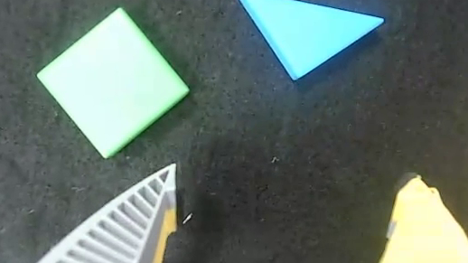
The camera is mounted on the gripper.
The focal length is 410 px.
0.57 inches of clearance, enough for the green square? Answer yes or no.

no

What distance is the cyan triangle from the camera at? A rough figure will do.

about 5 inches

